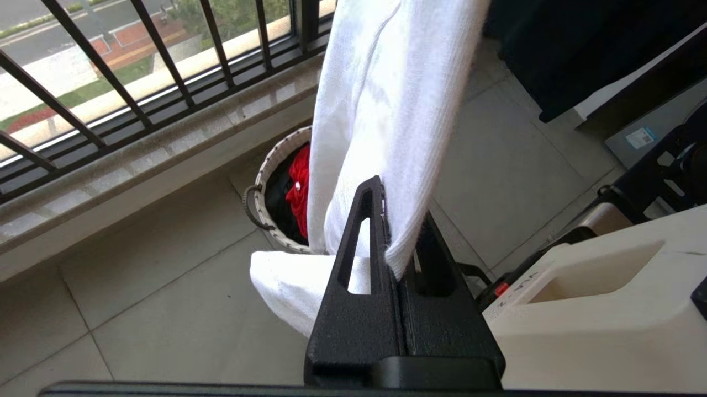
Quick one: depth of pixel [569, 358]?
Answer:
0.242 meters
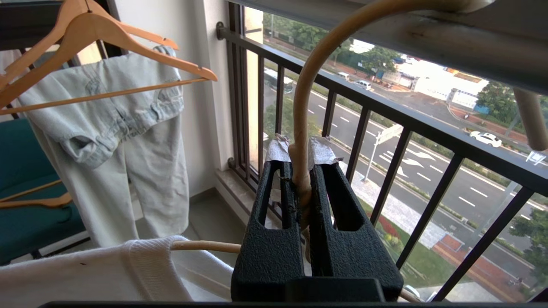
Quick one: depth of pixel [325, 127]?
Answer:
0.806 meters
